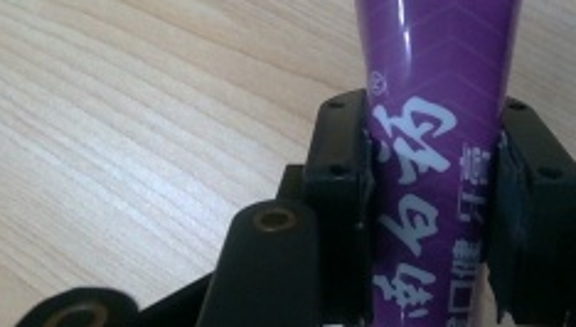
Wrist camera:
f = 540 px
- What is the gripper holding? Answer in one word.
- Tube
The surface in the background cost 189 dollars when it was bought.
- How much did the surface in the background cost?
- 189 dollars
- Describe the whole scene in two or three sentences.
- A shiny purple tube with white characters printed on it sits between the two black jaws of a gripper. Behind it is a pale surface with a wood grain. Nothing else is on the part of the surface that can be seen.
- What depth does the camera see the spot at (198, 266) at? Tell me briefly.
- Somewhere near 7.7 inches.
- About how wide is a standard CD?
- A standard CD is about 12 centimetres across.
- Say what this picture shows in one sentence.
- A black gripper is holding a purple tube with white lettering over a light wood-grain surface.
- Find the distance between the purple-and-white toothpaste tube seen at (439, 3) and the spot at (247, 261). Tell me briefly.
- That's roughly 1.7 inches.
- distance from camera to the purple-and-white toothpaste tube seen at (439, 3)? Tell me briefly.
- Depth: 2.9 inches.
